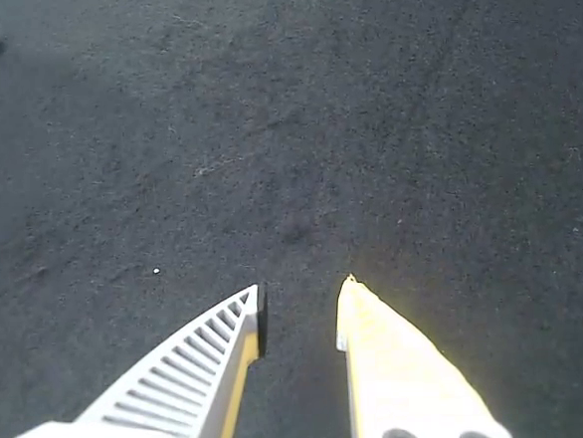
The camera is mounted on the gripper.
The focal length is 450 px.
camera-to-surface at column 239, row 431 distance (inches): 6.3
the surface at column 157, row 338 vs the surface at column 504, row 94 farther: surface at column 504, row 94
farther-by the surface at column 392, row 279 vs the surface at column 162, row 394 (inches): 3.7
